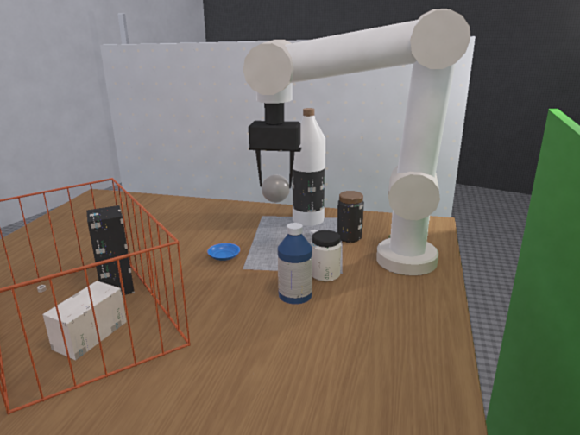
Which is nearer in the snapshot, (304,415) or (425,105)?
(304,415)

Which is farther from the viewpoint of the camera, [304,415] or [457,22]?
[457,22]

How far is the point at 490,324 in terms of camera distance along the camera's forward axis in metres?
2.423

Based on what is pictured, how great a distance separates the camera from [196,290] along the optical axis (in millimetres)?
1025

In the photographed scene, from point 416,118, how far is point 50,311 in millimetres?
777

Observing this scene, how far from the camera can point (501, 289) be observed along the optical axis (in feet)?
8.901

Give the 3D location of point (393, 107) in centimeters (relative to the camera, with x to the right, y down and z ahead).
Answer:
(31.3, -33.6, 149.3)

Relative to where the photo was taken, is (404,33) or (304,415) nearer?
(304,415)

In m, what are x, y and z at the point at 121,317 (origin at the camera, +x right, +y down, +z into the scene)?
(-0.324, 0.192, 0.902)

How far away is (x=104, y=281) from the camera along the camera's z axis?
3.209ft

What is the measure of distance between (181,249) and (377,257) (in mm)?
482

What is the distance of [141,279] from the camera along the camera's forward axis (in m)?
1.058

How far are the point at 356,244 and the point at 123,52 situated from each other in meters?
1.060

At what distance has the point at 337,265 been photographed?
3.437 feet

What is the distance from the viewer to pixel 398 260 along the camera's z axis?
1.075m

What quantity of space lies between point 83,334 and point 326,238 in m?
0.512

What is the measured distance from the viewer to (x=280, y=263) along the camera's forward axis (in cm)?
95.6
